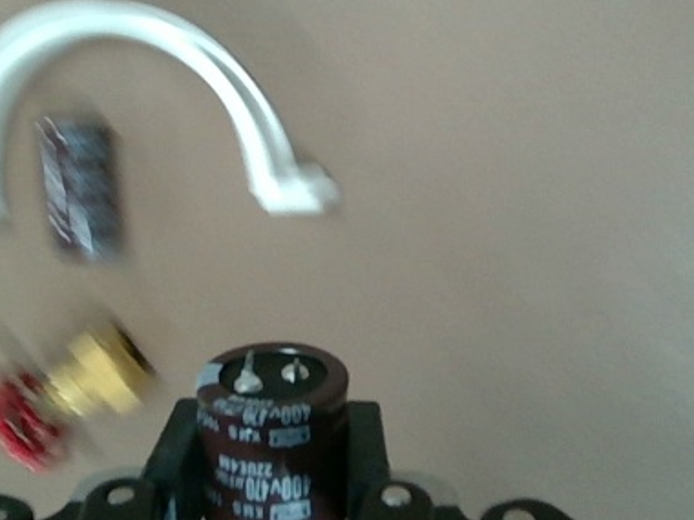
Question: Is the red handle at (24, 420) nearer than 200 mm to the camera or not? Reply YES or NO.
Answer: NO.

Question: Tell me the distance from the camera to the spot at (42, 119). I need it in mm.
Answer: 333

Question: In the actual world, the spot at (514, 165) is how far from the red handle at (24, 420), in mm?
Answer: 267

Question: What depth does the camera see the spot at (21, 291) at, in mm?
Answer: 370

